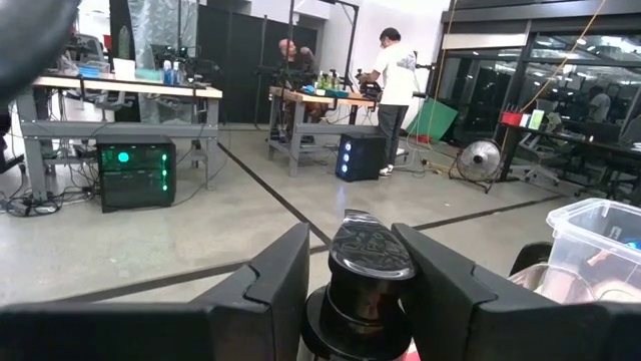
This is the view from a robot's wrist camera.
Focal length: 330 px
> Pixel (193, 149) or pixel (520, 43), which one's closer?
pixel (193, 149)
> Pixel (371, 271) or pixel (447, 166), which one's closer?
pixel (371, 271)
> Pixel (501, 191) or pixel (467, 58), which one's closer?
pixel (501, 191)
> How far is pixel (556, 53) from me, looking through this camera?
4.07 metres
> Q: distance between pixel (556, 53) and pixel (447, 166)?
1.96 metres
